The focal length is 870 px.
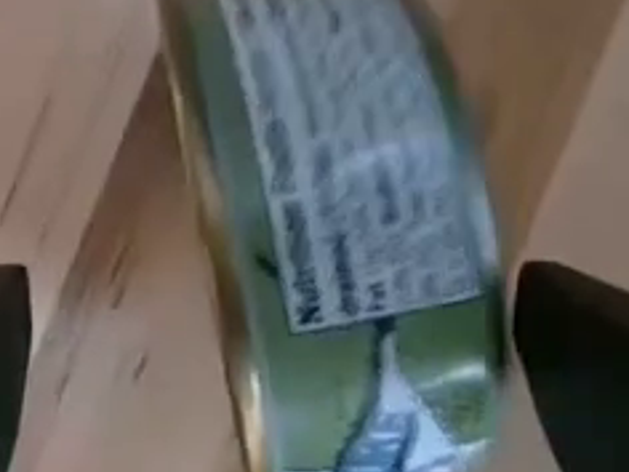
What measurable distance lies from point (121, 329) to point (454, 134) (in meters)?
0.102

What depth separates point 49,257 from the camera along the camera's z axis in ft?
0.581

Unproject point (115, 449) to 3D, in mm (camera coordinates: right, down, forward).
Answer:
(-43, 45, 185)

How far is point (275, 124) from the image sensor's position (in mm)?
99

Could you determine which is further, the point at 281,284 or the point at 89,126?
the point at 89,126

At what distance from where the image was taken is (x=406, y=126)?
102 millimetres

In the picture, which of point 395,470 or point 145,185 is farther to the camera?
point 145,185

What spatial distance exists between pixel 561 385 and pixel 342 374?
24 millimetres

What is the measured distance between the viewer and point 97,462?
0.185 metres

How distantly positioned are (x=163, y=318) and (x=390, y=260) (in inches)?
3.69

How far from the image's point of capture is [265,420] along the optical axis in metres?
0.101

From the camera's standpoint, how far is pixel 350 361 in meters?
0.100

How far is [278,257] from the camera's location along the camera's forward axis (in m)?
0.097

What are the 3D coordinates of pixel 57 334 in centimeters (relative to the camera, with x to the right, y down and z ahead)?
(-5.5, 2.1, 18.0)

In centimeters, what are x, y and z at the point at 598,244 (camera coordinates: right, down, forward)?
(6.0, 0.1, 19.4)

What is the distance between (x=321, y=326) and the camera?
98 millimetres

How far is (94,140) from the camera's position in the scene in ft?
0.573

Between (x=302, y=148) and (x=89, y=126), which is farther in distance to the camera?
(x=89, y=126)

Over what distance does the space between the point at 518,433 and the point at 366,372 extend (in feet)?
0.353

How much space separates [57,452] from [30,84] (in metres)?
0.078

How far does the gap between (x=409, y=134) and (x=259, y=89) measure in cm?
1.8
